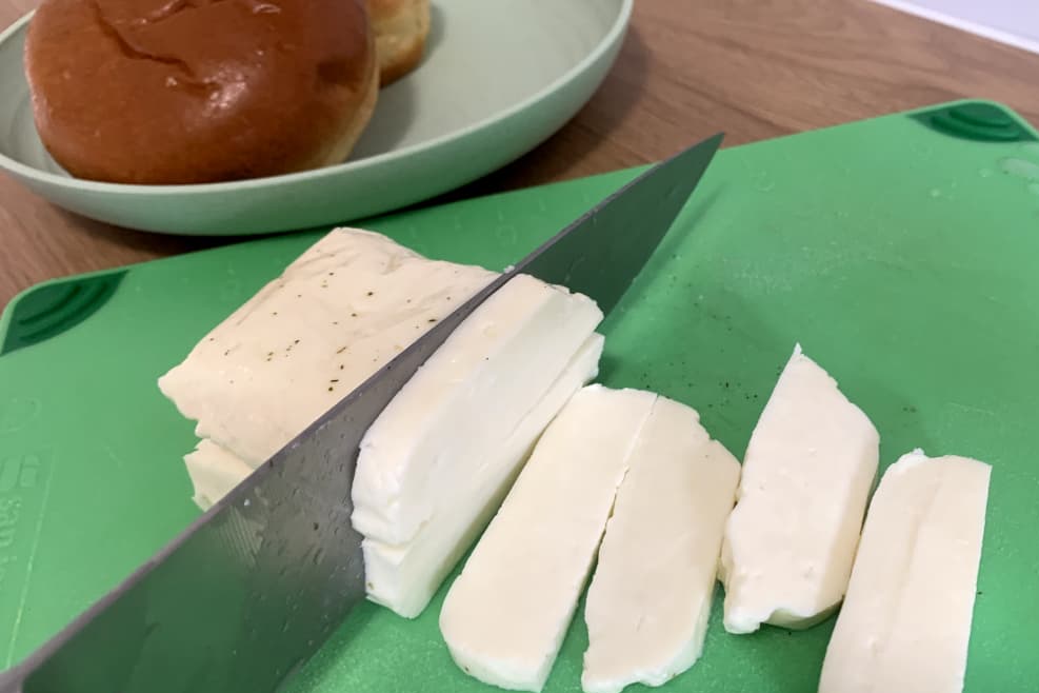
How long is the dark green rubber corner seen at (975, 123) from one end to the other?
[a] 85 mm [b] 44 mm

[b] 44 mm

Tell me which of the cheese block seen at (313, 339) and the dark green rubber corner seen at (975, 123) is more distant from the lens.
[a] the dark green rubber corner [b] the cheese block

[a] the dark green rubber corner

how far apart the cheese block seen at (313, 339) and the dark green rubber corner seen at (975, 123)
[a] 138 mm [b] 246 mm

[b] 246 mm

